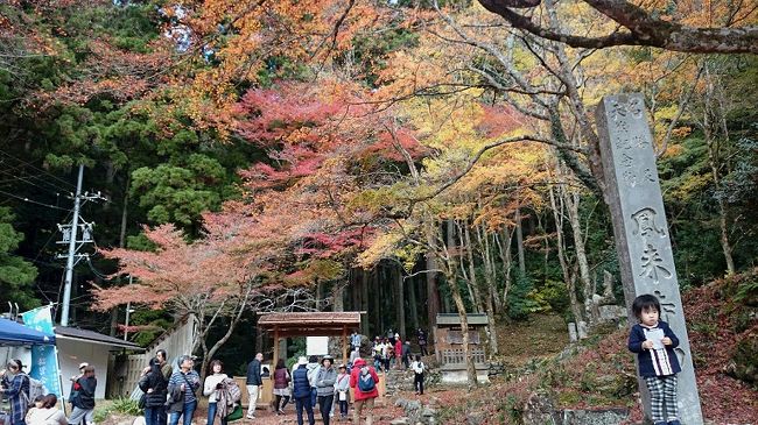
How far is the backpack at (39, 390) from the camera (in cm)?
794.1
